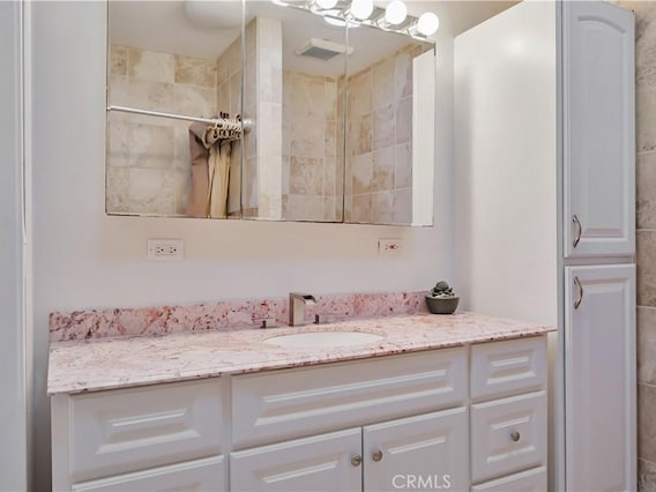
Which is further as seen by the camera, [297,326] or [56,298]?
[297,326]

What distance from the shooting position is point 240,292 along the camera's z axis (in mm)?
1807

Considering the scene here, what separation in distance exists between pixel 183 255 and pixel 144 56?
2.20 ft

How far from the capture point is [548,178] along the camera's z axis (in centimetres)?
186

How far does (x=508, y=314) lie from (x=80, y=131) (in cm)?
172

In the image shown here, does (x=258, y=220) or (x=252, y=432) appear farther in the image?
(x=258, y=220)

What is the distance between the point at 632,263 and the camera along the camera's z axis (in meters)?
2.06

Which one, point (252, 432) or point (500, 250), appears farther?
point (500, 250)

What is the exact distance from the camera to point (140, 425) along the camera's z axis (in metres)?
1.14

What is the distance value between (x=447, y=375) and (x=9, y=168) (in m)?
1.28

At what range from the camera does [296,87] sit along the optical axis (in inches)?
73.1

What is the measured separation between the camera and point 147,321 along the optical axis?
5.36 feet

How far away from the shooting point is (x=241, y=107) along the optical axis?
5.71 ft

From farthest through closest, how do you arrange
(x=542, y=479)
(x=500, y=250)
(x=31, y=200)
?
(x=500, y=250), (x=542, y=479), (x=31, y=200)

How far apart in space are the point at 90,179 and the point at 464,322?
1.41 m

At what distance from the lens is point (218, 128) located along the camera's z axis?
5.60 feet

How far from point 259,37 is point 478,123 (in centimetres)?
100

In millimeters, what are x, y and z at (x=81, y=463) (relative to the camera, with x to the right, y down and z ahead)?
(-540, 477, 1077)

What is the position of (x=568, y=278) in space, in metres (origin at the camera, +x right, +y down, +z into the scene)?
(0.90, 0.12, 1.85)

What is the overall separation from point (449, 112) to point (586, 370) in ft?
4.03

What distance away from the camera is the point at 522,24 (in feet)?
6.44

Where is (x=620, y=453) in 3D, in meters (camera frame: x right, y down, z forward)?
(1.17, 0.83, 1.99)

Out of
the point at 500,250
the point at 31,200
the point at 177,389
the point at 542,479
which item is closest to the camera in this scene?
the point at 177,389
